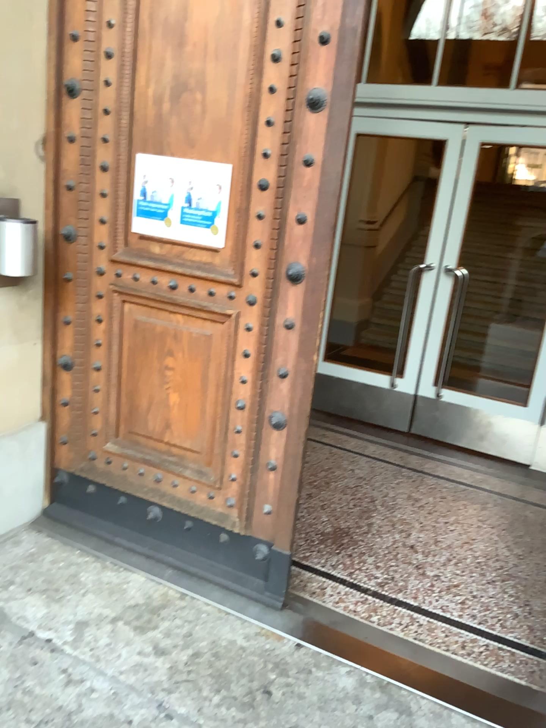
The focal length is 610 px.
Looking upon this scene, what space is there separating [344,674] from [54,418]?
1.61 metres

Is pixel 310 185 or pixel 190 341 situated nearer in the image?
pixel 310 185

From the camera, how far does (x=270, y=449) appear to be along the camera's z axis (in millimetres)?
2336

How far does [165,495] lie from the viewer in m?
2.60

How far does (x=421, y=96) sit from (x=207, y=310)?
2.59 metres

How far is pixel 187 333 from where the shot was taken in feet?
8.01

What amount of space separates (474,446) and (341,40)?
3161 mm

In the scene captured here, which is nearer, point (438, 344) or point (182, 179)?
point (182, 179)

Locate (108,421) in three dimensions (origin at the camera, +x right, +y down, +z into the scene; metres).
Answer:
(-0.73, 0.29, 2.70)

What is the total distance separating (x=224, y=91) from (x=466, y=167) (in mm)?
2363

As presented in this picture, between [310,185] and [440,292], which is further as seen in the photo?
[440,292]

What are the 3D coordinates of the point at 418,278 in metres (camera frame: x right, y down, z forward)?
(1.04, -0.55, 4.30)

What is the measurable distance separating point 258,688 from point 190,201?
1.74 meters

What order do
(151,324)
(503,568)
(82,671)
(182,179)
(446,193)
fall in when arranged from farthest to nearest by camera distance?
(446,193), (503,568), (151,324), (182,179), (82,671)

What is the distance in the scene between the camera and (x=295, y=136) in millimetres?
2057

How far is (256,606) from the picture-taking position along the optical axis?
2393mm

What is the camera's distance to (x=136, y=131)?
237 centimetres

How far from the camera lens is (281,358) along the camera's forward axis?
2.26 metres

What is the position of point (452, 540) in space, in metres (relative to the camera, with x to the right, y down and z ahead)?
(0.92, 0.95, 3.11)

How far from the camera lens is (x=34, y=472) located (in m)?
2.80

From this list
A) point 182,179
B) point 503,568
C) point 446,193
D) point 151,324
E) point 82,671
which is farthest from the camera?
point 446,193

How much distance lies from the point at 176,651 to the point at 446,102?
3.59 m

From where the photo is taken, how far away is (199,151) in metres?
2.27
